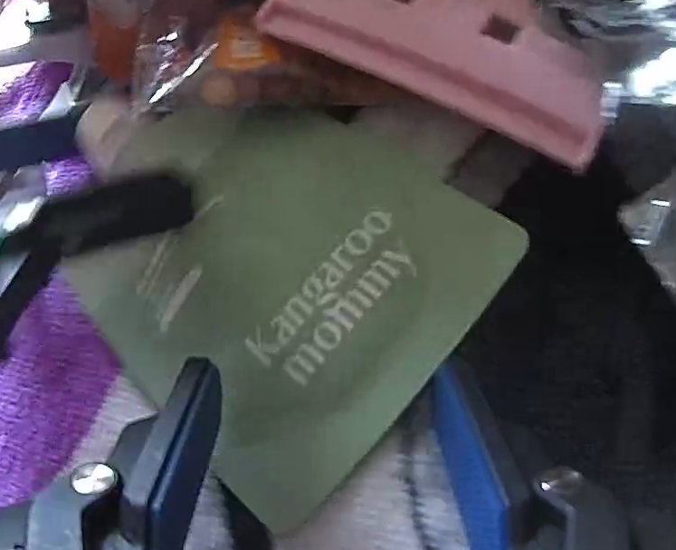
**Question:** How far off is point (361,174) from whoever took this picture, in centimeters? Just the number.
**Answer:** 14

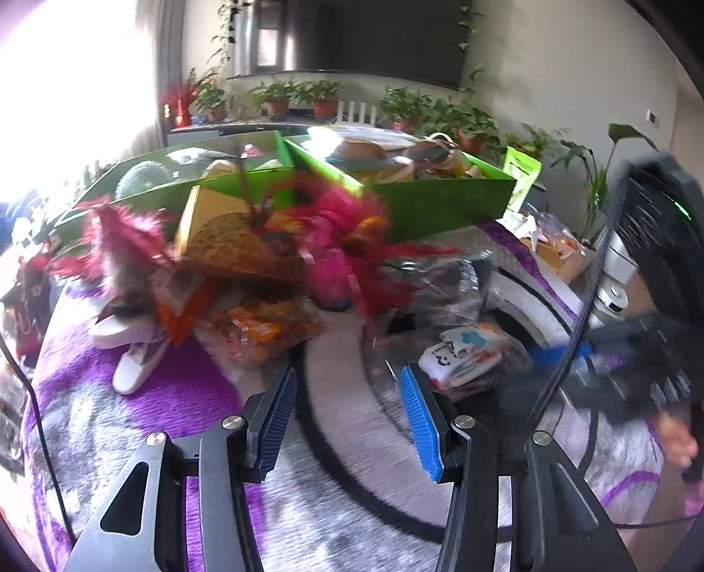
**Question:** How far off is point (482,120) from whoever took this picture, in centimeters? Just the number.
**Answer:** 102

